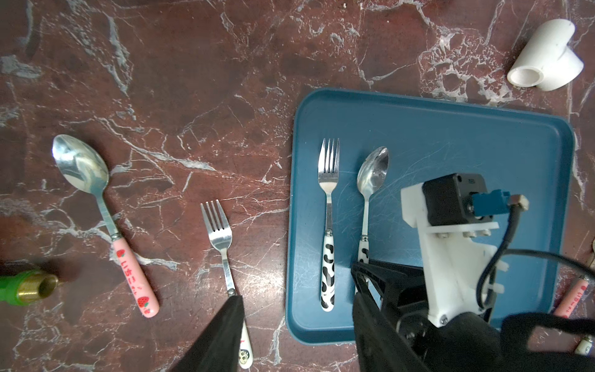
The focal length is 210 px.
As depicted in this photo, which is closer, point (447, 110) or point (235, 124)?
point (235, 124)

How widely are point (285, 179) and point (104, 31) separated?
0.216 m

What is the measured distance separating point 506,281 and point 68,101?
21.60 inches

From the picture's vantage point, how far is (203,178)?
0.720ft

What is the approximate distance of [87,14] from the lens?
0.633ft

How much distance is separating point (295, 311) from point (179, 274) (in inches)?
5.29

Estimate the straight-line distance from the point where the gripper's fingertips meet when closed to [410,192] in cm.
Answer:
11.8

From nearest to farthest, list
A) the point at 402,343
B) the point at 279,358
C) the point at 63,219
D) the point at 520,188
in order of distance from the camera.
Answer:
the point at 402,343, the point at 63,219, the point at 279,358, the point at 520,188

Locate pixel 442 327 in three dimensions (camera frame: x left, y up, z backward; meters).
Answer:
(-0.098, -0.090, -0.141)

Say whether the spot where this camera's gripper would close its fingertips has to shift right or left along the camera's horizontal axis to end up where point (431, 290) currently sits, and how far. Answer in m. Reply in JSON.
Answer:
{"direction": "right", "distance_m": 0.093}

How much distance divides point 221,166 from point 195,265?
105mm

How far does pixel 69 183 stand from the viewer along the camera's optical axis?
20.0 centimetres

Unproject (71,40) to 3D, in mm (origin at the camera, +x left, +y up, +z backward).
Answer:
(209, 125, -192)

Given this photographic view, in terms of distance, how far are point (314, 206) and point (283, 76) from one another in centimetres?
13.8

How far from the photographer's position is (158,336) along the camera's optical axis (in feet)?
0.733

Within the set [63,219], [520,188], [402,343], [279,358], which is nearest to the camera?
[402,343]

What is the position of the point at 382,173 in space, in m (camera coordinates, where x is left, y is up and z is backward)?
(-0.093, 0.012, -0.227)

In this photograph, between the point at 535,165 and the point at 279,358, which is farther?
the point at 535,165

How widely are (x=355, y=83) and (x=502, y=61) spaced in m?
0.203

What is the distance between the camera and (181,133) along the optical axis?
21.3 cm

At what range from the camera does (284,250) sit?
239 mm

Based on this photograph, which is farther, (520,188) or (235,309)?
(520,188)

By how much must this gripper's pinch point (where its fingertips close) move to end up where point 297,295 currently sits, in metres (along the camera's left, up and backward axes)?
(0.000, -0.068, -0.145)

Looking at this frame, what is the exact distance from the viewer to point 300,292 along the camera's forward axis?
0.791 ft

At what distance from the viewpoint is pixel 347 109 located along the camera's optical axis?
0.234m

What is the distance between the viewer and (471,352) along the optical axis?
123 millimetres

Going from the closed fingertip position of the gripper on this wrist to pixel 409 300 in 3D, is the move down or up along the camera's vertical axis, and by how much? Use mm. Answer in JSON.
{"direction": "down", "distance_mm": 34}
